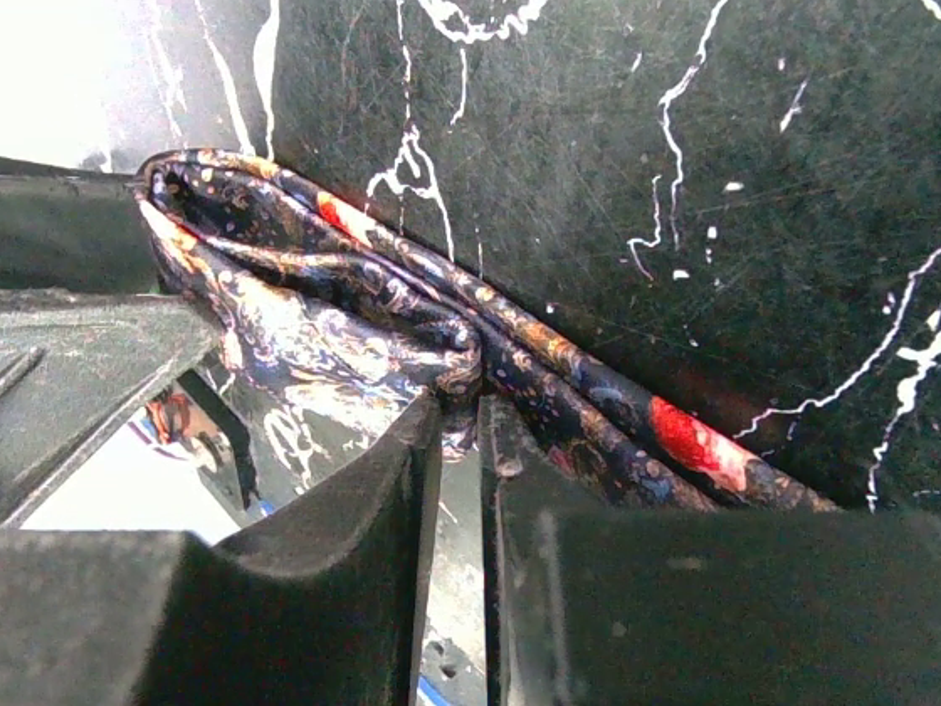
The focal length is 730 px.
> How much space is there between your fingertips and the patterned fabric @ (362, 323) in millimetres?
About 27 millimetres
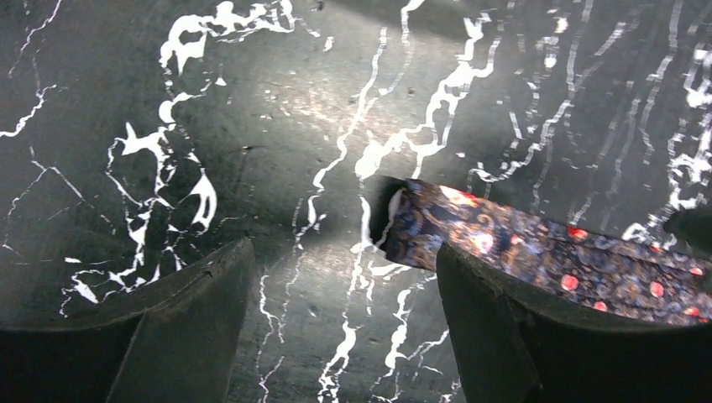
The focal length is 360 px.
> How much space is there between your fingertips and the patterned fabric @ (626, 279) in millimetres?
About 230 millimetres
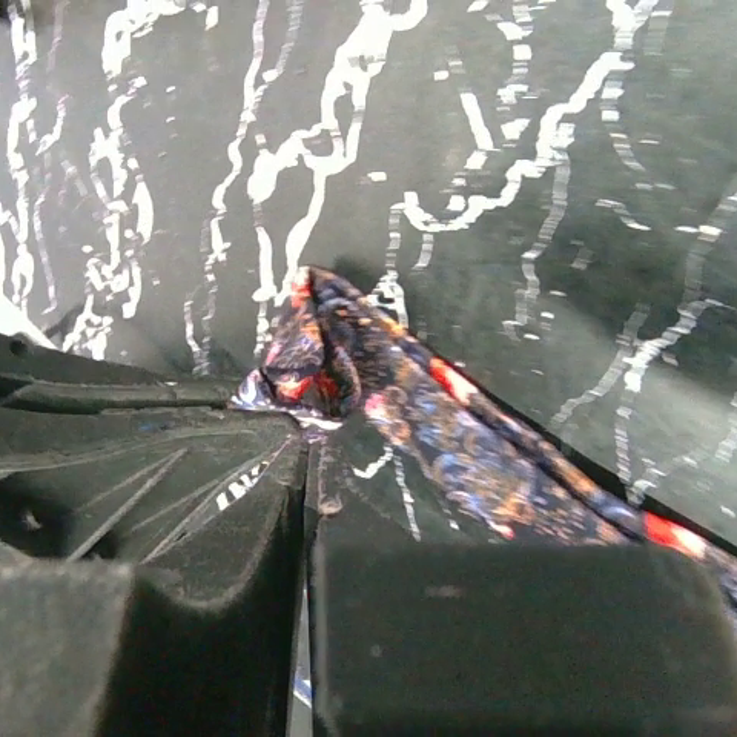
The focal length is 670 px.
> How much space is there between your fingertips and the patterned fabric @ (347, 364) in millimetres?
About 108 millimetres
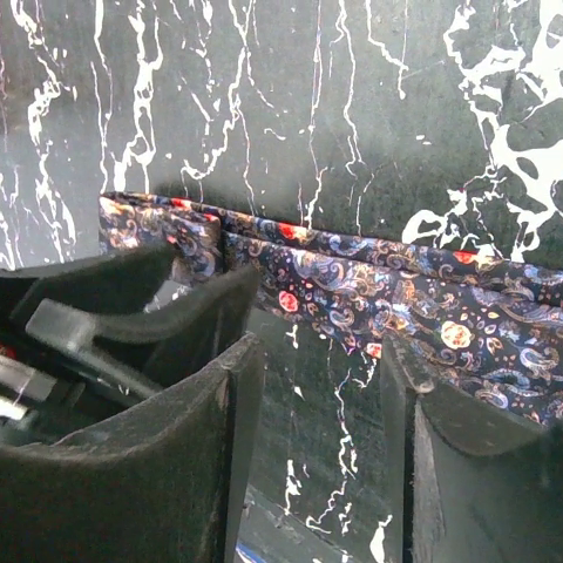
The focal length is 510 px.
> How much space is there between your fingertips and the patterned fabric @ (561, 343) in millimetres?
About 86 millimetres
